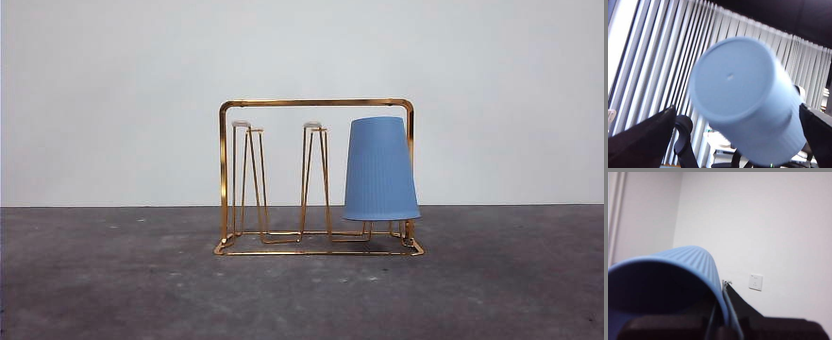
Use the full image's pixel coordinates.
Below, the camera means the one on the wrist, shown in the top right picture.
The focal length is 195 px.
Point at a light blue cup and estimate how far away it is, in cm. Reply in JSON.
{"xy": [743, 100], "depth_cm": 11.3}
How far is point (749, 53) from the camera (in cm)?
12.7
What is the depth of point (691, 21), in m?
3.15
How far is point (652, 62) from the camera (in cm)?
299.4
